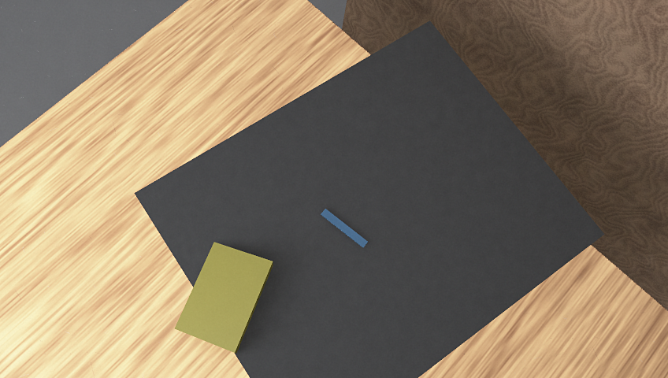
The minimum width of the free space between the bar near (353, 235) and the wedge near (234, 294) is 9.0cm.
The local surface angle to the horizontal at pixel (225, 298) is 18 deg.
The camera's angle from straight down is 18 deg.
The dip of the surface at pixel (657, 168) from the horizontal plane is 90 deg.
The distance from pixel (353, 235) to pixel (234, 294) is 16.8cm.
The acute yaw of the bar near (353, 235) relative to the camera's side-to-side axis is 38 deg.
